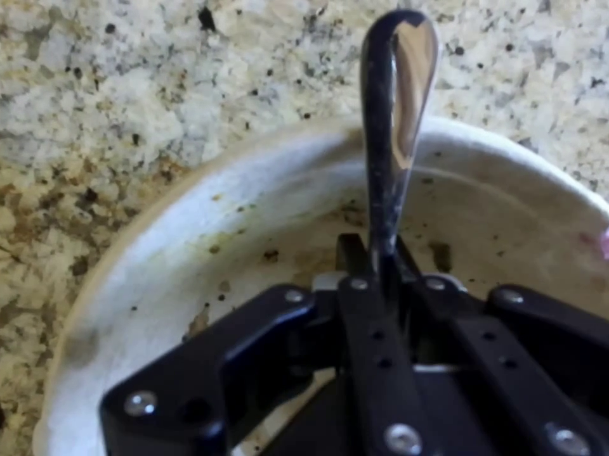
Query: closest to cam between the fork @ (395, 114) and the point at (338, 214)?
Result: The fork @ (395, 114)
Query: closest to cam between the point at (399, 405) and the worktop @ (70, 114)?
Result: The point at (399, 405)
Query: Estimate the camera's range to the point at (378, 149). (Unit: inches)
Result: 5 in
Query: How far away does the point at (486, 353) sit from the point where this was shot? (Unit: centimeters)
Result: 9 cm
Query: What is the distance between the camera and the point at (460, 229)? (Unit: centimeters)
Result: 18 cm
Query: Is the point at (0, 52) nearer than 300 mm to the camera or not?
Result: Yes
